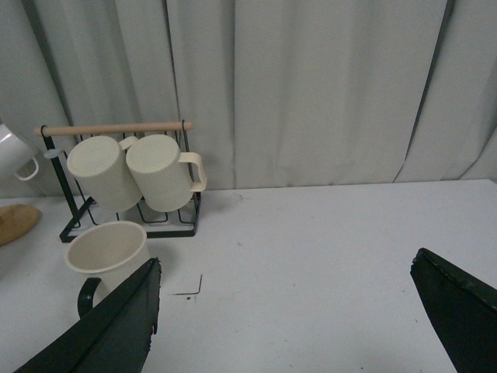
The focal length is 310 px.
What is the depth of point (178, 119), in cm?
53.3
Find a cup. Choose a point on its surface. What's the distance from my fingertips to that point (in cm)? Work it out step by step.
Where the fingertips would meet: pixel (273, 259), depth ≈ 10.0 cm
Cup: pixel (156, 162), depth ≈ 42.6 cm
Ahead = object depth − fingertip depth = 42.6 − 10.0 = 32.6 cm
Right of the fingertips ≈ -13.5 cm
Down from the fingertips ≈ -6.0 cm
Total distance = √(ahead² + right² + down²) = √(32.6² + (-13.5)² + (-6.0)²) = 35.8 cm
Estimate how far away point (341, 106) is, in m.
0.550
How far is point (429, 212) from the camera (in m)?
0.575
